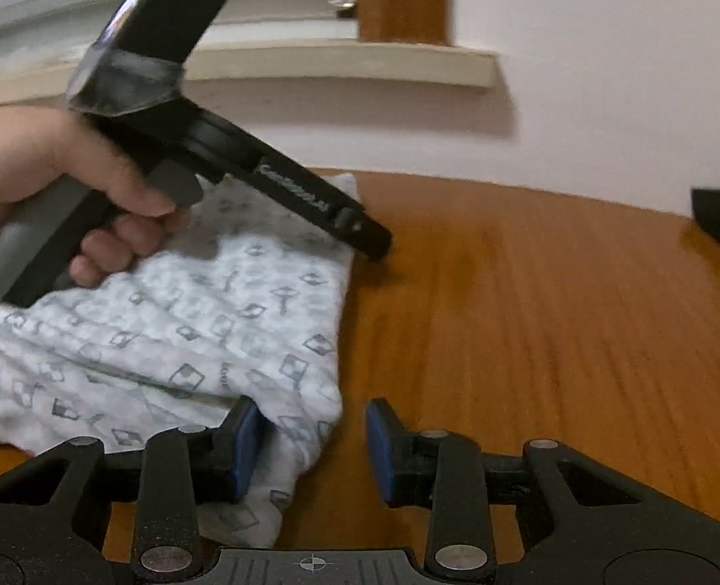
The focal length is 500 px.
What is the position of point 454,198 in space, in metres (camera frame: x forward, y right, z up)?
(0.383, 0.074, 0.073)

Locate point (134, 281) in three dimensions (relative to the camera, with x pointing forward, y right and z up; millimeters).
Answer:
(207, -100, 5)

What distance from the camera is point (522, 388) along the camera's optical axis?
19.0 centimetres

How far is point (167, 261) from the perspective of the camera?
21.9 cm

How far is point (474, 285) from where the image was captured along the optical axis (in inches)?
10.31

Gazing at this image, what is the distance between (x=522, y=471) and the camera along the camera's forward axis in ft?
0.280

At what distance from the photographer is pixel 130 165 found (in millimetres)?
186

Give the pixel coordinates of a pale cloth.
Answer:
[184,328]

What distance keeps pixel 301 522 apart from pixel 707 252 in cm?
36.5

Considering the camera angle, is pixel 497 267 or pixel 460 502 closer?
pixel 460 502

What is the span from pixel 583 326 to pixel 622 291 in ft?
0.186

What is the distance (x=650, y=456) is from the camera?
0.155 meters

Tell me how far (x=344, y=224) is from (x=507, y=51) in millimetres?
236

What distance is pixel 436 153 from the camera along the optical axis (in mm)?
425

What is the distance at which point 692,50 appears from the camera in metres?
0.297

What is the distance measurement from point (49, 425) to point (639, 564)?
6.33 inches

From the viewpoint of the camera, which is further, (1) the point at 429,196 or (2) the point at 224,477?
(1) the point at 429,196

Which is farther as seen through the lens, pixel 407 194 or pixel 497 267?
pixel 407 194
